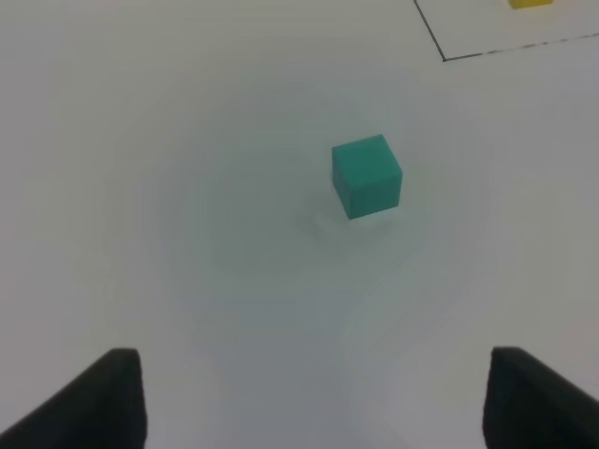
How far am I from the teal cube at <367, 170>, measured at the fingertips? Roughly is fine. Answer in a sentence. The straight-line distance between the gripper tips and the teal cube at <367, 170> is 11 in.
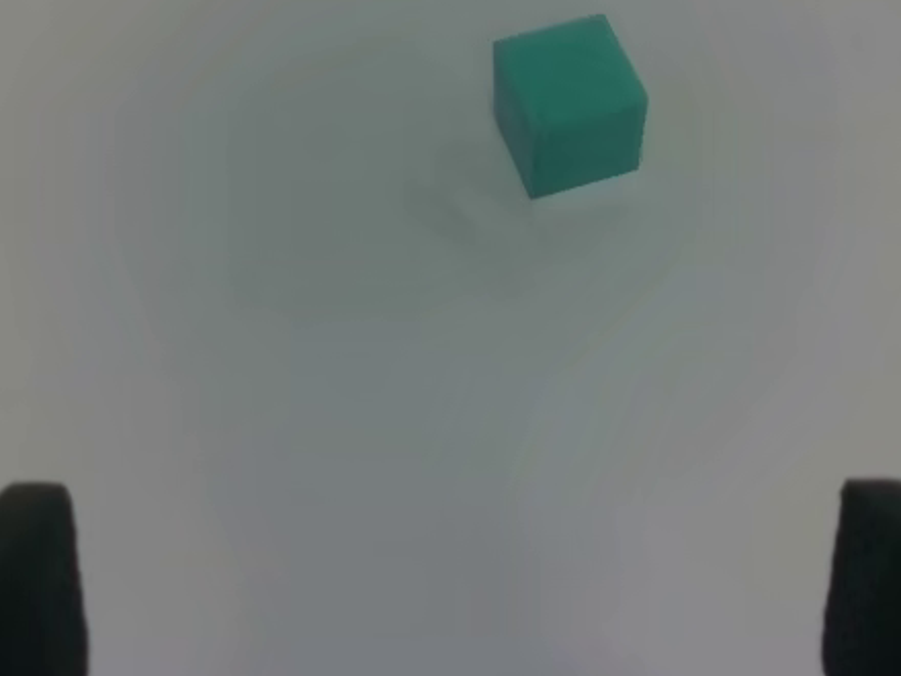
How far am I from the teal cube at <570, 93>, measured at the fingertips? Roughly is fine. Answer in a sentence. The straight-line distance between the gripper tips and the teal cube at <570, 93> is 11 in.
